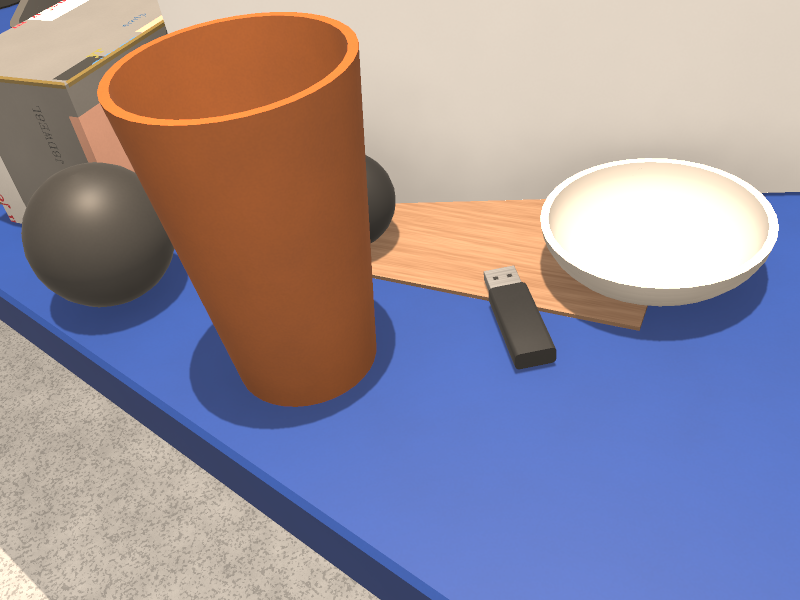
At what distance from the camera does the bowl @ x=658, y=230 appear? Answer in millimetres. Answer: 309 mm
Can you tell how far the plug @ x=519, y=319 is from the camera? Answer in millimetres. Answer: 275 mm
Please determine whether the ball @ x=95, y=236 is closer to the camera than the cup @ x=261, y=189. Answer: no
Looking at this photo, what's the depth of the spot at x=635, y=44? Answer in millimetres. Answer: 293 mm
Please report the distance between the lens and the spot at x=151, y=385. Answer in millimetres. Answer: 285 mm
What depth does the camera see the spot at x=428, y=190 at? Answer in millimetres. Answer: 347 mm
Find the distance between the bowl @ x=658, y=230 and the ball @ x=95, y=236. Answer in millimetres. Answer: 212 mm
